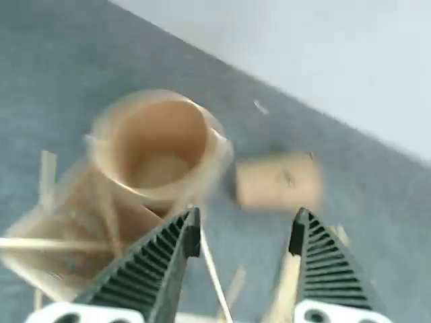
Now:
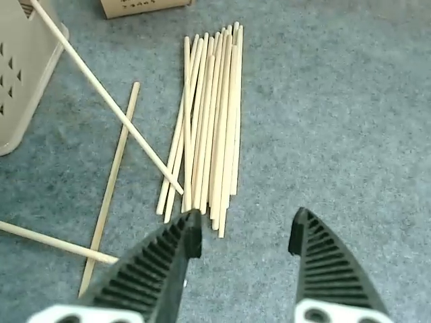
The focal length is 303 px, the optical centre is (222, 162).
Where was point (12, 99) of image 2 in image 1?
hidden
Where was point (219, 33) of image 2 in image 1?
hidden
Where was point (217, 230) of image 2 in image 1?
out of view
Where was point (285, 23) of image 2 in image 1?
[396, 252]
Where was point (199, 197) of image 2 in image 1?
out of view
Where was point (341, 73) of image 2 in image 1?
out of view
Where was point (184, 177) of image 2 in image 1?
out of view
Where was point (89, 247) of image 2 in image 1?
out of view
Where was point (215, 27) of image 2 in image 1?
hidden
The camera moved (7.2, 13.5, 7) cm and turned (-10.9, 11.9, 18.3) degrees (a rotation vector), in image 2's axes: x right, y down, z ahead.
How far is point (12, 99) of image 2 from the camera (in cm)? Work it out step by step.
Match in image 1: hidden, so can't triangulate
Depth: about 24.0 cm
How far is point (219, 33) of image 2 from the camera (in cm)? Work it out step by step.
Match in image 1: hidden, so can't triangulate
Depth: about 32.0 cm
